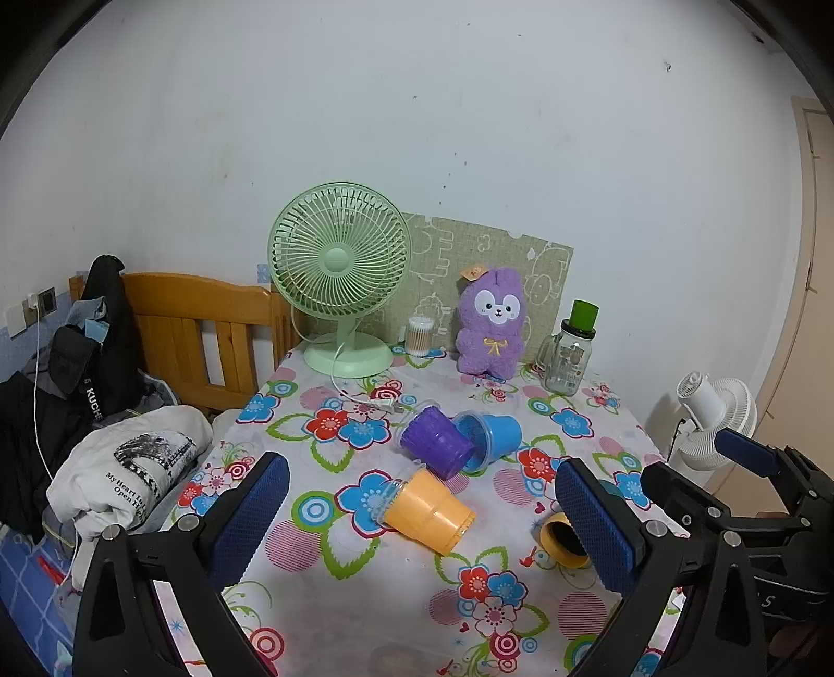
Question: With the gripper at the image centre, which of its sides is less likely to bump the green lid, right or left?
Answer: left

Question: If a slot were just wide enough for the purple plush toy to pass through, could the orange cup seen at column 427, row 516 pass through it too?
Answer: yes

Question: Gust hitting the green lid on its centre-facing side: would it move right or left in the photo?
Answer: right

Question: Would the cotton swab jar need a longer hook than the purple cup seen at column 437, row 440 to pull it in to the camera?
Answer: yes

Question: Printed on a clear overhead transparency and flipped over, which side of the blue cup seen at column 490, row 434 would the green fan show up on, right or left?
Answer: right

Question: After mirroring the image top-to-bottom, which would appear higher, the purple plush toy or the purple cup seen at column 437, row 440?
Answer: the purple cup

